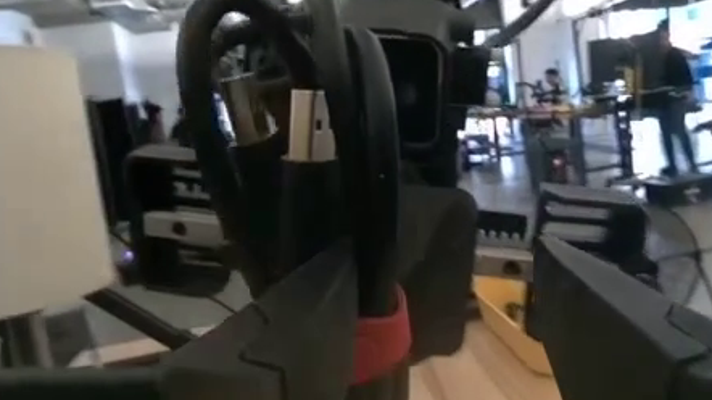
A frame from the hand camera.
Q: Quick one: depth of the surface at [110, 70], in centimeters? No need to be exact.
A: 501 cm
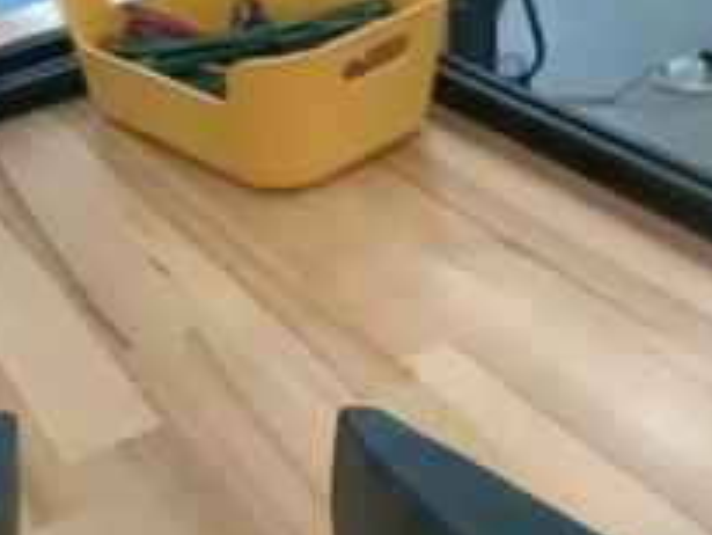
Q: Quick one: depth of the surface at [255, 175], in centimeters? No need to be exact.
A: 57 cm
